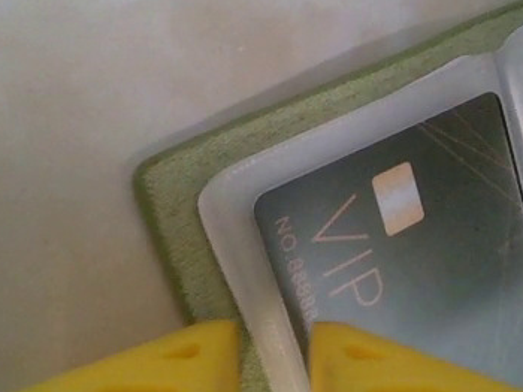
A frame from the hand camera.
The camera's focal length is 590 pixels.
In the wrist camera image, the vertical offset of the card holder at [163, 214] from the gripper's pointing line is 2.1 centimetres up.
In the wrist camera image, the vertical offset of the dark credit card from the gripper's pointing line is 1.1 centimetres up.
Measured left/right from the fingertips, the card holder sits 1.7 centimetres to the left.
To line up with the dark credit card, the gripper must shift right.
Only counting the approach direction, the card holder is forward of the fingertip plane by 0.7 centimetres.
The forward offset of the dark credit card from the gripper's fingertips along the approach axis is 2.1 centimetres.
